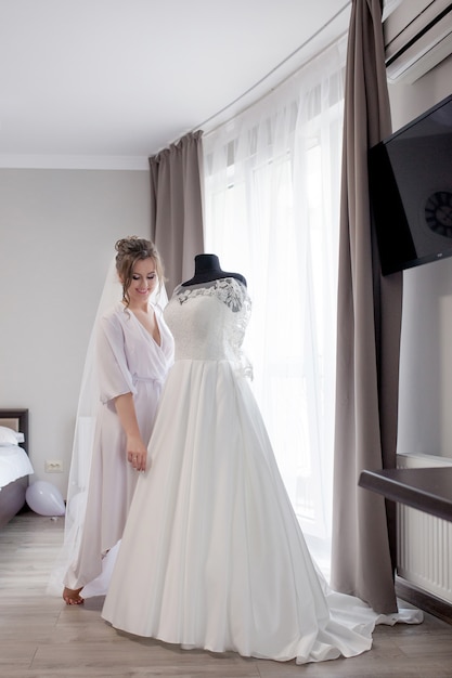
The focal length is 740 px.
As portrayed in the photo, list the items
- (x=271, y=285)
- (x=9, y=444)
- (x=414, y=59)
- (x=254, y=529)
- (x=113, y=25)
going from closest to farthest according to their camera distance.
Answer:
(x=254, y=529) < (x=414, y=59) < (x=113, y=25) < (x=271, y=285) < (x=9, y=444)

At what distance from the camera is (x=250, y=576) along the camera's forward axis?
2475 millimetres

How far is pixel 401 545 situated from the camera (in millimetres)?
3051

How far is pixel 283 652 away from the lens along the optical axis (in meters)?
2.42

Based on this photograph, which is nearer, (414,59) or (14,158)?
(414,59)

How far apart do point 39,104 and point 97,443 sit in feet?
8.45

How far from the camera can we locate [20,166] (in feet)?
19.1

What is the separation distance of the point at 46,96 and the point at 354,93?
2188mm

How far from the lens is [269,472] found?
2.65m

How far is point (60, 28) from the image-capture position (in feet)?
12.1

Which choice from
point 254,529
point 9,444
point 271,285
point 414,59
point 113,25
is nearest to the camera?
point 254,529

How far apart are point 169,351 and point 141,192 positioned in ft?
9.59

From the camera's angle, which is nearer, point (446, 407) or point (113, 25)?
point (446, 407)

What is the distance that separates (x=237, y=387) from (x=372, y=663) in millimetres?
1042

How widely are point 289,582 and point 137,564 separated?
1.81 ft

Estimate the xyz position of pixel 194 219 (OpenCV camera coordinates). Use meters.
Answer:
(-0.22, -0.85, 5.25)

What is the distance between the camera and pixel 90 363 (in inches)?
136

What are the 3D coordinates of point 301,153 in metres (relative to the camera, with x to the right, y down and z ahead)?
(0.42, -1.04, 4.13)

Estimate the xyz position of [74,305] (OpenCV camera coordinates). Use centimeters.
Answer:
(-118, -26, 578)

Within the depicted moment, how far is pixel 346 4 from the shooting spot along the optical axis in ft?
11.4

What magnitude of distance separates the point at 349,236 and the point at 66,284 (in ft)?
10.1

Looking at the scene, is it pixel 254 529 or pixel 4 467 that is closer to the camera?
pixel 254 529

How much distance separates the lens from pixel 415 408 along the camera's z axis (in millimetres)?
3289
